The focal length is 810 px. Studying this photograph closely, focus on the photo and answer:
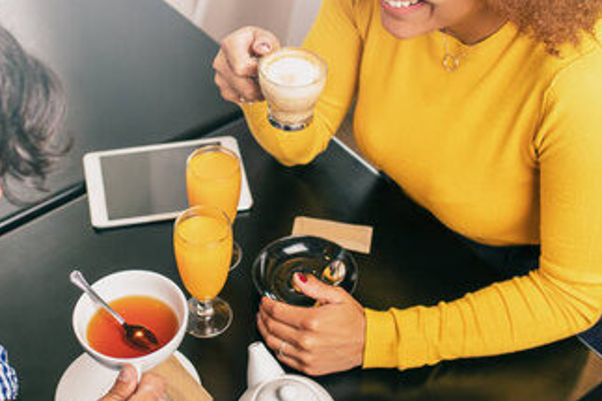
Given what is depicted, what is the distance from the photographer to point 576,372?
42.7 inches

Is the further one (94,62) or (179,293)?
(94,62)

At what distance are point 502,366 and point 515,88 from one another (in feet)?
1.29

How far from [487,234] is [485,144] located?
170 millimetres

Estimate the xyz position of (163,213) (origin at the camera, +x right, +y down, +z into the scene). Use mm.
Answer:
(-209, 20, 1219)

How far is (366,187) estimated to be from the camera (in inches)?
50.8

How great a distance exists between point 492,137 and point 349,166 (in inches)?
9.0

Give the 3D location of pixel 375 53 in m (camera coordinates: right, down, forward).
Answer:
(0.12, -0.25, 1.37)

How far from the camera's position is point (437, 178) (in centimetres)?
131

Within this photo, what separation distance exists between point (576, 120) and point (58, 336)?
744 millimetres

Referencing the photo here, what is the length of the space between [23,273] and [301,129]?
0.46 metres

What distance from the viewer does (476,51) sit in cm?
123

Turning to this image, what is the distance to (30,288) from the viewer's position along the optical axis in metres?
1.11

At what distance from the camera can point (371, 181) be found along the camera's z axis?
130 centimetres

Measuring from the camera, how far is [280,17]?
2586 millimetres

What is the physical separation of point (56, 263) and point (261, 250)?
0.29 metres

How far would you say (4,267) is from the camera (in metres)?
1.13

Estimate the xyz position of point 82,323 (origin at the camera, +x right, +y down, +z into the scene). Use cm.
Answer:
(-27, 15, 98)

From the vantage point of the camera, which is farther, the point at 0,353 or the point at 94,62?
the point at 94,62

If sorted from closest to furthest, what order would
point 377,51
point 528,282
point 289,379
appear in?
point 289,379 → point 528,282 → point 377,51

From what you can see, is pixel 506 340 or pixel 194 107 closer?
pixel 506 340

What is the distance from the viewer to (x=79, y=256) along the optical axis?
3.76ft

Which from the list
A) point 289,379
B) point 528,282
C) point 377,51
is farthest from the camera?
point 377,51
